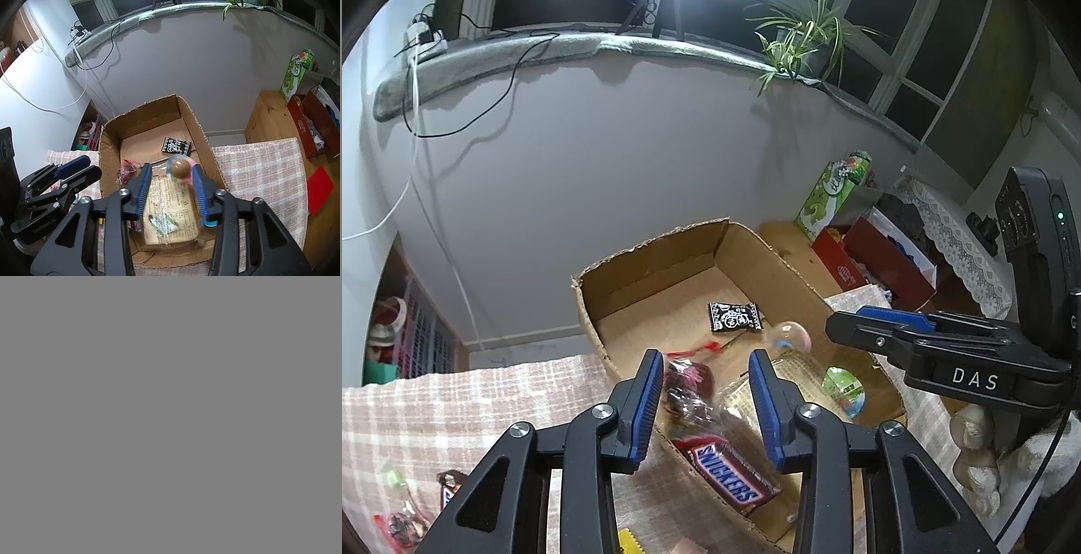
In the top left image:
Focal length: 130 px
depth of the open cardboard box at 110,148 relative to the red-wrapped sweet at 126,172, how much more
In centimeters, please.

4.0 cm

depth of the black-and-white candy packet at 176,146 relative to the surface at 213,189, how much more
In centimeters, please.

14.8 cm

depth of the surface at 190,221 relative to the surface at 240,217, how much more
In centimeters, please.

8.2 cm

